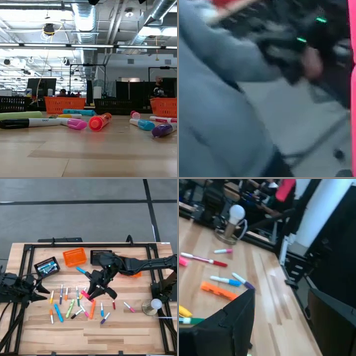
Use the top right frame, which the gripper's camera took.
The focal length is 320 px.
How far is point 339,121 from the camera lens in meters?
2.371

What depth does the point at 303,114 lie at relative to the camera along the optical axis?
9.049 feet

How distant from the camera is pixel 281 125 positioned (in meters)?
2.793

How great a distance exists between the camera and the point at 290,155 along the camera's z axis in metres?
2.302

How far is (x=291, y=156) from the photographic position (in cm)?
228.1

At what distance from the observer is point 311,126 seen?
2.516 meters

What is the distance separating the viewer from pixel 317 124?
248.8cm

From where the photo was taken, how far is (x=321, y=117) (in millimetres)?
2573

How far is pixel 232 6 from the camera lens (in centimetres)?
303.2

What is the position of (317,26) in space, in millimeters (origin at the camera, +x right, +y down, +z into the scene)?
(105, -128, 680)
